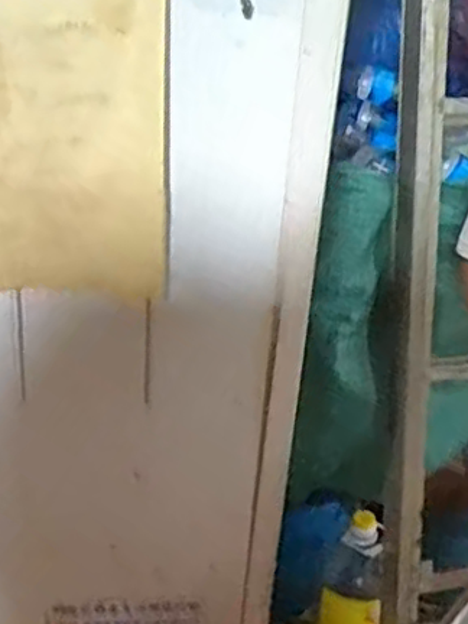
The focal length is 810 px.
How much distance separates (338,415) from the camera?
4.405ft

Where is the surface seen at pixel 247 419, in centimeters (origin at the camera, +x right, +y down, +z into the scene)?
(1.1, 8.9, 68.3)

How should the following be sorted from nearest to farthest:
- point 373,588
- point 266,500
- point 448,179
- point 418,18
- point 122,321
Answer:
point 122,321, point 266,500, point 418,18, point 448,179, point 373,588

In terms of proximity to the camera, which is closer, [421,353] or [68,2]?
[68,2]

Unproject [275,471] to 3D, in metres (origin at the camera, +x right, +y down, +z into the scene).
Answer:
(0.036, 0.139, 0.722)

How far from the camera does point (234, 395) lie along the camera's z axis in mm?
674

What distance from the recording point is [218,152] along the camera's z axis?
575mm

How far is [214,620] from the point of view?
795mm

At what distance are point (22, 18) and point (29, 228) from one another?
14.6cm

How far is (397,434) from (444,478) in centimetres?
25.9

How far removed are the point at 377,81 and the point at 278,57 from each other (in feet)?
2.602

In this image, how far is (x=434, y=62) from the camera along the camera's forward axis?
3.864 feet

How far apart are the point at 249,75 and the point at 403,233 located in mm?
825

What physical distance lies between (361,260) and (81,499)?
68.6cm

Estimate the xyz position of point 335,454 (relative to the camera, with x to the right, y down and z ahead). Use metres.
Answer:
(0.170, 0.237, 1.377)

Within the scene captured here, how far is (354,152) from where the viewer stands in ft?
4.178

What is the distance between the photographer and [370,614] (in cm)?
159.6

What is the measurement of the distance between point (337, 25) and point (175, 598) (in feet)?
1.747

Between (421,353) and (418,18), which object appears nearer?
(418,18)

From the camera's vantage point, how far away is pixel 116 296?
618 millimetres

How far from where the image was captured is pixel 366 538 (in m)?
1.580

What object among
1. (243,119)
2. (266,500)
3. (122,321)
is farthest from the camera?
(266,500)
